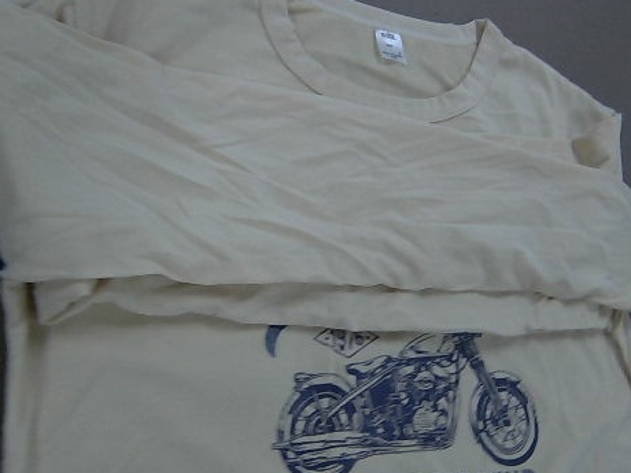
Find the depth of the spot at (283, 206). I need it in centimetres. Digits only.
35.6
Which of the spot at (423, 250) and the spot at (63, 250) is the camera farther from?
spot at (423, 250)
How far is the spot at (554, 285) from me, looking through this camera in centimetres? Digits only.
42.7
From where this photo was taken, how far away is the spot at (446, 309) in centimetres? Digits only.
38.4
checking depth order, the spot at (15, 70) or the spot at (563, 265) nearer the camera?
spot at (15, 70)
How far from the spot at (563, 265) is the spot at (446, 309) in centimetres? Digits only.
10.5
